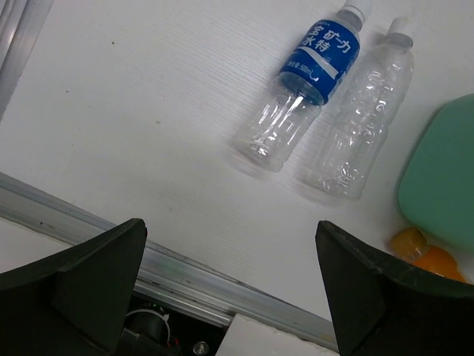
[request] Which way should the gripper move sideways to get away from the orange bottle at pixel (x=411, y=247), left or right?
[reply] left
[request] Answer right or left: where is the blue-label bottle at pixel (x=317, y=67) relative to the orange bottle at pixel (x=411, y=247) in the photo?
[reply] left
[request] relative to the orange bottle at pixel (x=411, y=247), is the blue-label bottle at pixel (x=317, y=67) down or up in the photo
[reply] up
